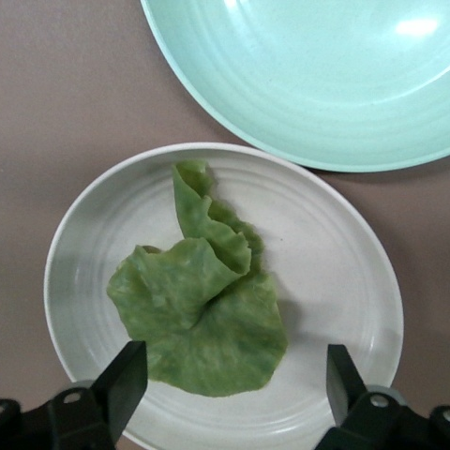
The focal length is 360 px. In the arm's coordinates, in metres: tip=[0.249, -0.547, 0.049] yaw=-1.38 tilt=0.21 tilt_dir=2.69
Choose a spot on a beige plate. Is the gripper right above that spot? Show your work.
Beige plate: pixel (351, 272)
Spot straight below the gripper: (249, 324)
Offset right in the picture ≈ 0.055 m
Offset up in the picture ≈ 0.029 m
Picture right, in the arm's axes = (cos(yaw), sin(yaw)) = (cos(-1.38), sin(-1.38)) = (0.190, -0.982)
Picture up, in the arm's axes = (-sin(yaw), cos(yaw)) = (0.982, 0.190)
Move = offset right × picture right + offset up × picture up = 0.055 × (0.190, -0.982) + 0.029 × (0.982, 0.190) = (0.039, -0.049) m
Goal = tip + move = (0.249, -0.547) + (0.039, -0.049) = (0.288, -0.596) m
Distance to move = √(0.039² + (-0.049)²) = 0.063 m
Lined up (within 0.02 m)? 0.063 ≥ 0.02, so no
